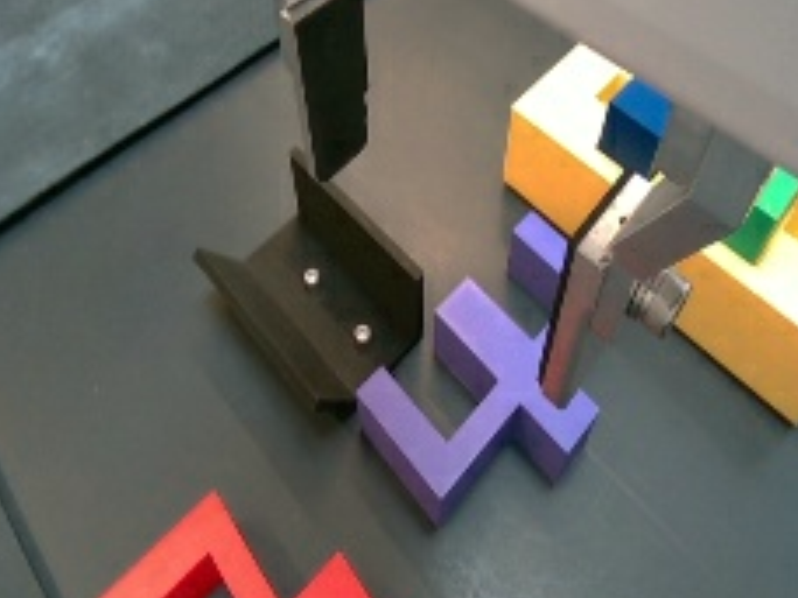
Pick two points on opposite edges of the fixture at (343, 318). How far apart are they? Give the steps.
Real size ≈ 11.7 cm
Opposite edges: (268, 240), (389, 366)
Size in pixels = √((389 - 268)² + (366 - 240)²) = 175 px
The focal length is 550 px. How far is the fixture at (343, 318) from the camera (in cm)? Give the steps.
Distance from the camera = focal length · real size / size in pixels = 550 · 11.7 / 175 = 36.8 cm
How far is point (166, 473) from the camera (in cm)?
31.8
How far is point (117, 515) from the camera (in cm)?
30.7
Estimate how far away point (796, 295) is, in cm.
30.6
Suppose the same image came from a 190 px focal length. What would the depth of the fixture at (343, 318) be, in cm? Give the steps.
Distance from the camera = focal length · real size / size in pixels = 190 · 11.7 / 175 = 12.7 cm
